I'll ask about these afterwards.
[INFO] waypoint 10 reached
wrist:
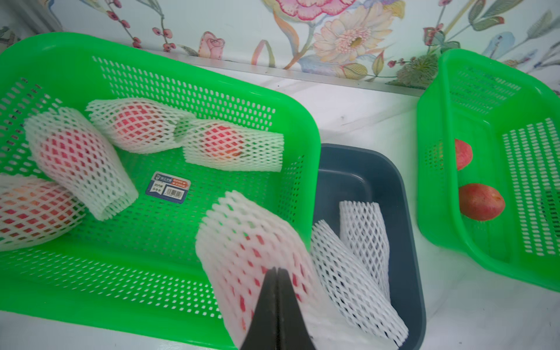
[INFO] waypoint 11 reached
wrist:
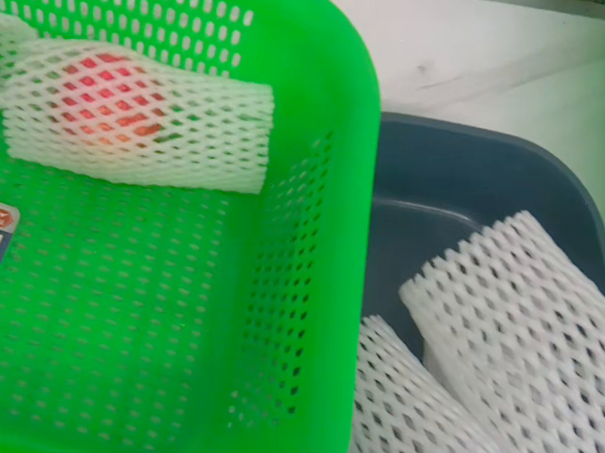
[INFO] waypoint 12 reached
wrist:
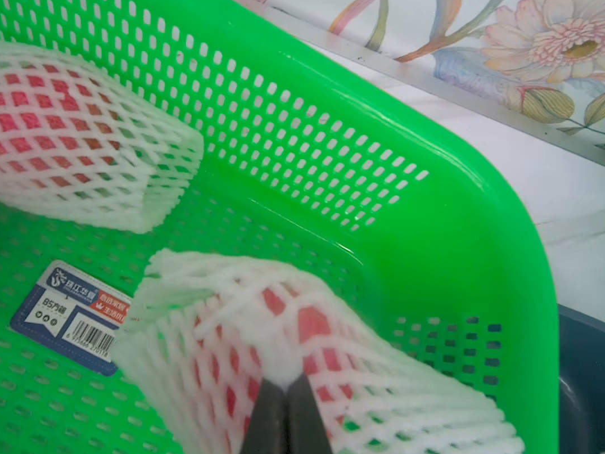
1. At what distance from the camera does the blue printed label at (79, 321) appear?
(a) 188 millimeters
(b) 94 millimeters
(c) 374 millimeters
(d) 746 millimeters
(a) 188 millimeters
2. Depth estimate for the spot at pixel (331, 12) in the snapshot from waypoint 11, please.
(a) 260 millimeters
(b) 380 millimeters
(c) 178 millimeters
(a) 260 millimeters
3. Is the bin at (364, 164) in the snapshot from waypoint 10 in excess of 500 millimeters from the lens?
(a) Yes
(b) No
(b) No
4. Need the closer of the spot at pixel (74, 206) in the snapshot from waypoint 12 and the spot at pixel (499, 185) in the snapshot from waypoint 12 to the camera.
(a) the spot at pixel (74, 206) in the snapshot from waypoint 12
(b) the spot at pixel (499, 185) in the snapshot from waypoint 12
(a) the spot at pixel (74, 206) in the snapshot from waypoint 12
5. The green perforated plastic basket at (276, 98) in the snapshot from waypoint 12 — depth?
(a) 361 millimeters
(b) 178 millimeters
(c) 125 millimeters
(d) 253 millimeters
(b) 178 millimeters
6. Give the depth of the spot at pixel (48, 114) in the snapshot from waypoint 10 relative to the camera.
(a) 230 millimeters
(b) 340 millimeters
(a) 230 millimeters
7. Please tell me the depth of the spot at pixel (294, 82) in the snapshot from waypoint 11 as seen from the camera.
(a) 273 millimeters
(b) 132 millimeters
(a) 273 millimeters
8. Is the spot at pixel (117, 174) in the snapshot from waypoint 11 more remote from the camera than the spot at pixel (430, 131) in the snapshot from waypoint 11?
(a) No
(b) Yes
(a) No
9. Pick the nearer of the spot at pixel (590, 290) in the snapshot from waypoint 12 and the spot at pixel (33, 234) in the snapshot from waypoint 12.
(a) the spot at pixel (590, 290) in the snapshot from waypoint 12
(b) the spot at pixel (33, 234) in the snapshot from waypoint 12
(b) the spot at pixel (33, 234) in the snapshot from waypoint 12
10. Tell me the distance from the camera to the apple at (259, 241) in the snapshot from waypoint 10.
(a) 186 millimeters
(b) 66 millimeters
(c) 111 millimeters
(c) 111 millimeters
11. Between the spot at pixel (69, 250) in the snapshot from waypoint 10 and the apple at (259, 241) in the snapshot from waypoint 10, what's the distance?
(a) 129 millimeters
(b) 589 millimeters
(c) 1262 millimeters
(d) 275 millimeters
(d) 275 millimeters
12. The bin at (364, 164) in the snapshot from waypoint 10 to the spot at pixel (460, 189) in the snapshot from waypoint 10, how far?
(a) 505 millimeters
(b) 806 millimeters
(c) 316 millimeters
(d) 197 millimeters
(d) 197 millimeters
